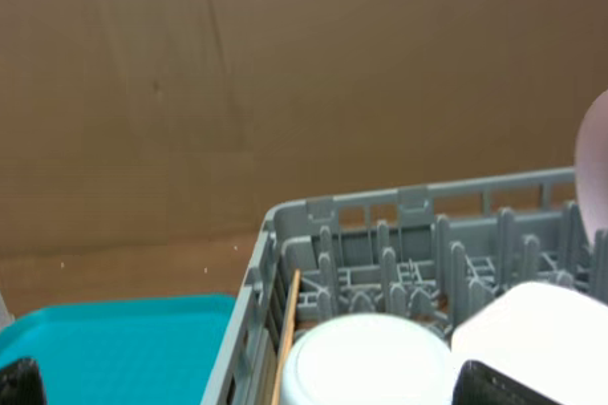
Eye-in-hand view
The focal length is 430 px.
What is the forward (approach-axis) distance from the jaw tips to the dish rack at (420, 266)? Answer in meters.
Roughly 0.319 m ahead of the tips.

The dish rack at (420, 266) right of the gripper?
Yes

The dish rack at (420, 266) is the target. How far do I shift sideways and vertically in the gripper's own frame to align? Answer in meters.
The gripper should go 0.178 m to the right and 0.155 m down.

